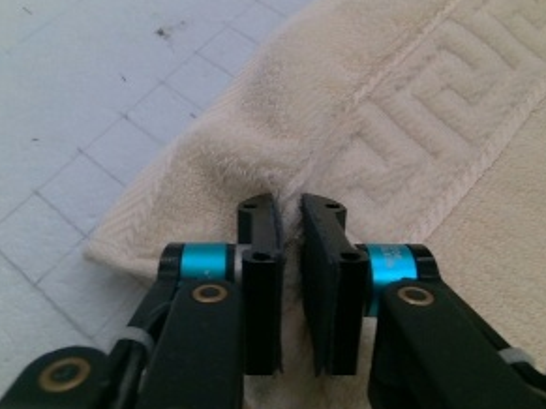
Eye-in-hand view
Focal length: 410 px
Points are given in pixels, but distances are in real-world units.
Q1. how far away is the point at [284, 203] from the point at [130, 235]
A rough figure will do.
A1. 4 centimetres

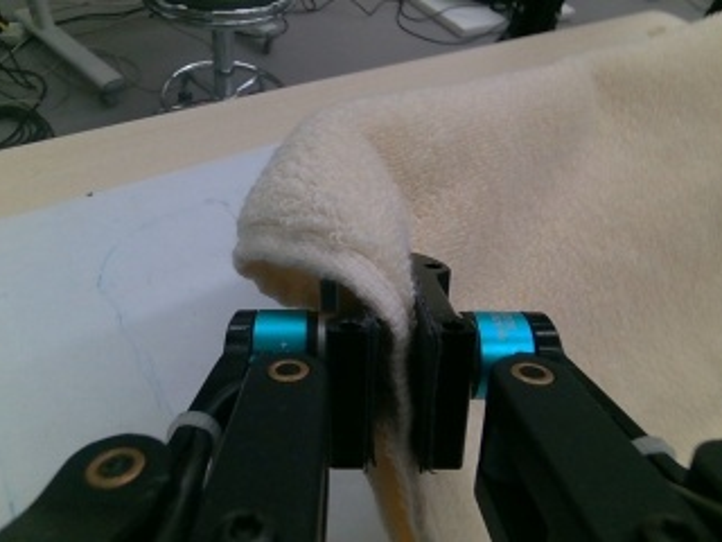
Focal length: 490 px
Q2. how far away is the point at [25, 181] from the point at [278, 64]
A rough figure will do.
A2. 141 centimetres

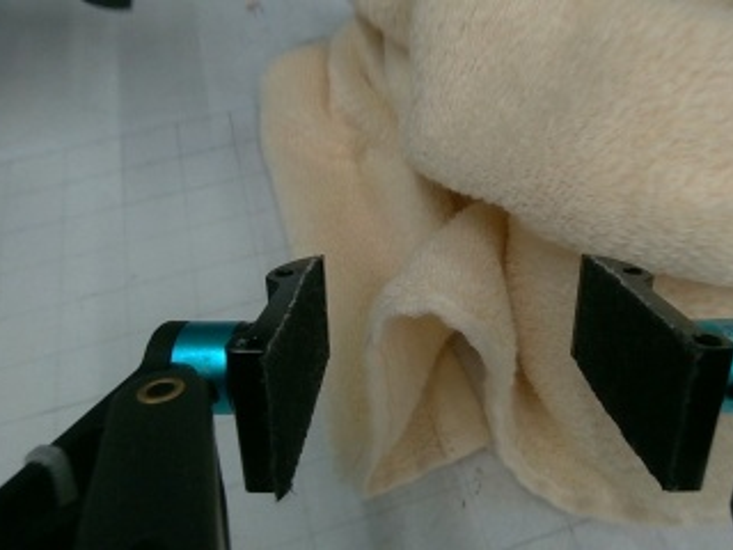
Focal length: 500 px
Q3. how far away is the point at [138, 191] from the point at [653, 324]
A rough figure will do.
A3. 20 centimetres

